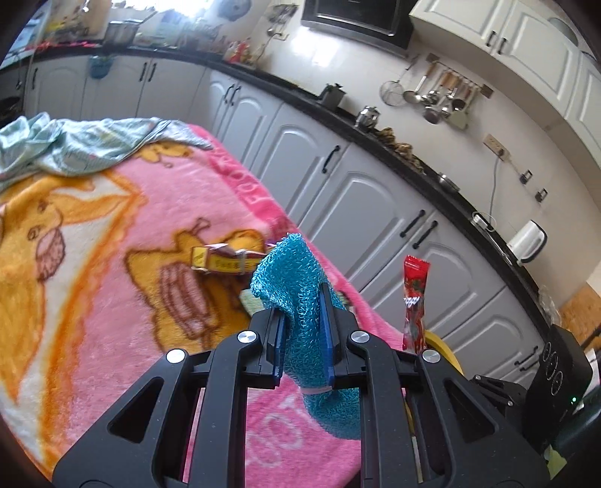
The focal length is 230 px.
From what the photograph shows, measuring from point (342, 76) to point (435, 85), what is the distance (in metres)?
0.621

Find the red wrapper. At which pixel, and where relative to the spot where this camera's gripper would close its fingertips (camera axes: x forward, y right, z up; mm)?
(414, 300), offset (27, 88, -12)

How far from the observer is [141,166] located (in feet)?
1.108

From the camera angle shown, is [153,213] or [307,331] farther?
[153,213]

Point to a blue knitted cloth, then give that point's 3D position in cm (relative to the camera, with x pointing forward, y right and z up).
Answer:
[296, 285], at (10.9, -0.2, -2.2)

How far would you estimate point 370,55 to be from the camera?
109.6 centimetres

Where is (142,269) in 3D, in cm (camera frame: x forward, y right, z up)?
(21.7, -17.9, -3.5)

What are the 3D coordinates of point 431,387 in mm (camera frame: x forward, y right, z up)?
(51, 40, -45)

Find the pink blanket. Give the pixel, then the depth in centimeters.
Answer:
(113, 262), 19.8 centimeters

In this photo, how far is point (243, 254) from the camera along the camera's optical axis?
0.886 ft

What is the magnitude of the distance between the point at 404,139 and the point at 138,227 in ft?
4.391

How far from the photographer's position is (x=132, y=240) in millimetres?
233

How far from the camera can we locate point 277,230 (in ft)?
1.262

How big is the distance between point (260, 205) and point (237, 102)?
101.8cm

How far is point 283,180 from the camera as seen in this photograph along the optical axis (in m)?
1.042

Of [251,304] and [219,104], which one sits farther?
[219,104]

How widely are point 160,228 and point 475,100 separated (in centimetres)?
149.8

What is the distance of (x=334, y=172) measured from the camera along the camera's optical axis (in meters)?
0.880

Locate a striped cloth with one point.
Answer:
(75, 146)

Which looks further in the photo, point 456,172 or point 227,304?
point 456,172

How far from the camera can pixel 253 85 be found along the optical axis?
1.006 meters
